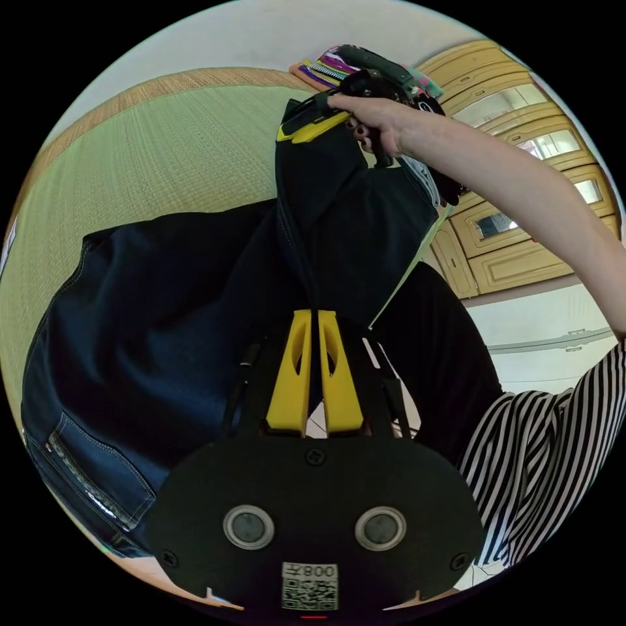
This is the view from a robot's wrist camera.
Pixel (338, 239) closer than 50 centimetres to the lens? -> Yes
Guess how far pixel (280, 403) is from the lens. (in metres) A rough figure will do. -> About 0.07 metres
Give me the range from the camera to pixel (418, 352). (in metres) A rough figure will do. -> About 0.39 metres
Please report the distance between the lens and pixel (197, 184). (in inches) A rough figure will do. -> About 8 inches
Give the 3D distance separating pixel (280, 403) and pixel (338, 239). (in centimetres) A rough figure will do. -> About 27 centimetres
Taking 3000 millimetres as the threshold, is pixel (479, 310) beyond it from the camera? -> No
